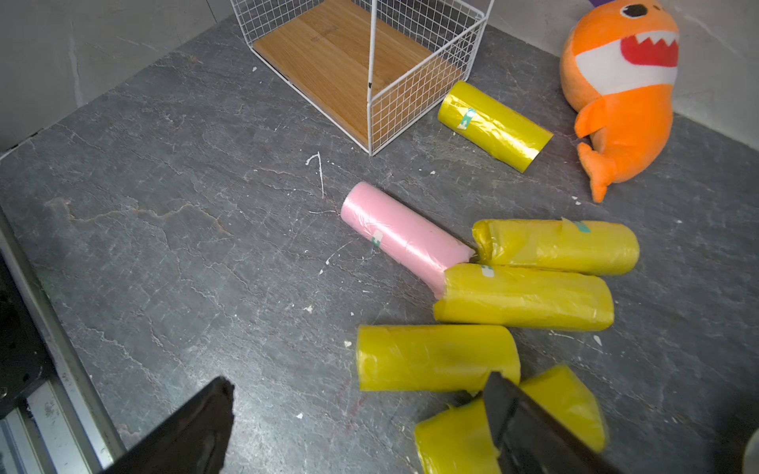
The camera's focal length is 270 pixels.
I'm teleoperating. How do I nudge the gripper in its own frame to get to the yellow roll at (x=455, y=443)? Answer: Measured from the fingertips in the gripper's frame, the yellow roll at (x=455, y=443) lies 0.066 meters to the right, 0.128 meters down and 0.050 meters forward.
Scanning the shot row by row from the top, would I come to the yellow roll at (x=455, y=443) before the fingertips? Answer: No.
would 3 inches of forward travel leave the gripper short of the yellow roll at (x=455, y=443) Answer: No
